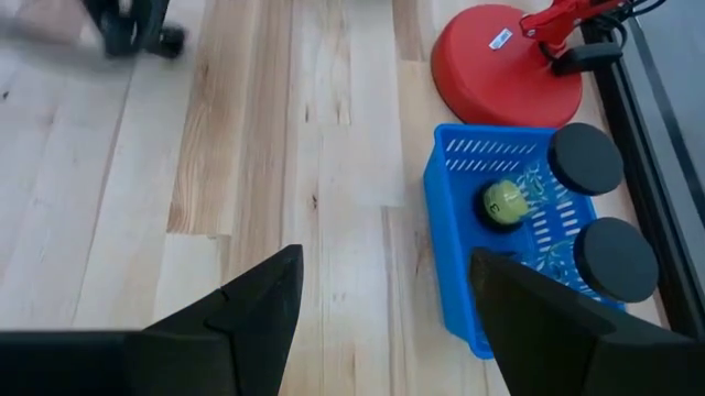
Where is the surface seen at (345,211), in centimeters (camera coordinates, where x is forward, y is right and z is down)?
(27.7, -0.5, 0.9)

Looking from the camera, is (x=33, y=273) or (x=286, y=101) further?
(x=286, y=101)

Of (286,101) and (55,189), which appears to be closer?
(55,189)

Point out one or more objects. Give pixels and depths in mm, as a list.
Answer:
- blue tray [457, 248]: 226 mm

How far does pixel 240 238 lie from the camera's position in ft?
0.835

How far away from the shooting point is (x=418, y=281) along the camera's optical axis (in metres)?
0.270

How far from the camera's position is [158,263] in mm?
238

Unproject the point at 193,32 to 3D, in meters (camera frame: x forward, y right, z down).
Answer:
(0.304, -0.135, -0.142)

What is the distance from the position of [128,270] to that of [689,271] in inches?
17.27

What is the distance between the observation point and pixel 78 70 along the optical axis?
27.2 cm

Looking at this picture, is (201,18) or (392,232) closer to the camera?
(392,232)

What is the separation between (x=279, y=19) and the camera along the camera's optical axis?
327 millimetres

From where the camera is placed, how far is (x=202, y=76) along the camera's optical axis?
292 mm

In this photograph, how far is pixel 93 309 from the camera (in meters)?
0.222

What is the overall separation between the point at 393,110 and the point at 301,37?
0.107 metres

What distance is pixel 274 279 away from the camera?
0.266ft

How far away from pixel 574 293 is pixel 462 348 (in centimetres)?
20.6

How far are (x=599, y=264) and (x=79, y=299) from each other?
302 millimetres
